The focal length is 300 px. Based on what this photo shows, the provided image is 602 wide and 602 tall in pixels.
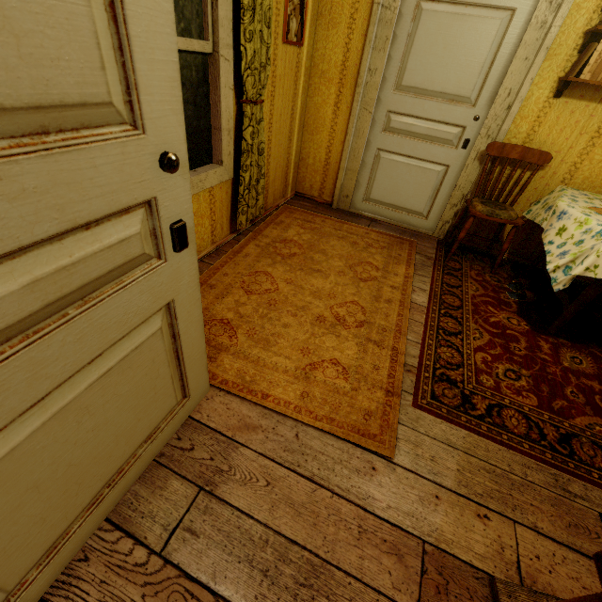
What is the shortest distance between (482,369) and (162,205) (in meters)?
2.15

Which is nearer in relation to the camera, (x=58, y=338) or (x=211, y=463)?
(x=58, y=338)

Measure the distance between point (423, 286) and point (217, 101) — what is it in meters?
2.25

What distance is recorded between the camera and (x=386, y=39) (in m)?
2.87

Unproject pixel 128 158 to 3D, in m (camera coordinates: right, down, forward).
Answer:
(-0.41, -0.34, 0.71)

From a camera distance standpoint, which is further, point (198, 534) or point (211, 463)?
point (211, 463)

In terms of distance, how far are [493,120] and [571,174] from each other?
899 mm

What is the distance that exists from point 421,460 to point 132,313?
1.49 m

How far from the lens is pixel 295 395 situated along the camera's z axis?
1.69m

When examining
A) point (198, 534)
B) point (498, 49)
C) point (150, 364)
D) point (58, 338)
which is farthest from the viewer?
point (498, 49)

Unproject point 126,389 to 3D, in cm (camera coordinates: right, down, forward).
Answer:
(-58, 30, 100)

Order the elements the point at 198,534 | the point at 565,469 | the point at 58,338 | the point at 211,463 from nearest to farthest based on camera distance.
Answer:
the point at 58,338 → the point at 198,534 → the point at 211,463 → the point at 565,469

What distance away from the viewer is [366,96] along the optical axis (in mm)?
3170

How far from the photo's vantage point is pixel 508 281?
9.96 feet

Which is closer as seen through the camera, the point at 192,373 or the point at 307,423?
the point at 192,373

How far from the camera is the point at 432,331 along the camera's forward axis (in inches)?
89.9

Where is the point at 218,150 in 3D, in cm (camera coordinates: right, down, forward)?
(-65, -119, 238)

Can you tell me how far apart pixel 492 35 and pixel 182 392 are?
372 cm

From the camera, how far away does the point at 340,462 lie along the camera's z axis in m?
1.46

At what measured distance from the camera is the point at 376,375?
188 centimetres

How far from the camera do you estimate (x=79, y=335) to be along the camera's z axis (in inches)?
30.0

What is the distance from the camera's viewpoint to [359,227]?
11.7 feet

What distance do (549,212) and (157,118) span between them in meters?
2.95
